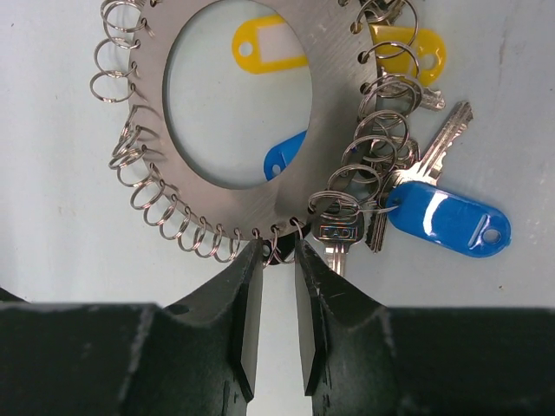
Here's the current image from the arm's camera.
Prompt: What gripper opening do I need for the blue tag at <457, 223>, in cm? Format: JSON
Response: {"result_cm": 2.1}

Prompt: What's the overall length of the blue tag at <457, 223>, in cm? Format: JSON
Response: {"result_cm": 4.9}

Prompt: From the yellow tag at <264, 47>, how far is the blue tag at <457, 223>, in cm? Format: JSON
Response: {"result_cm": 11.5}

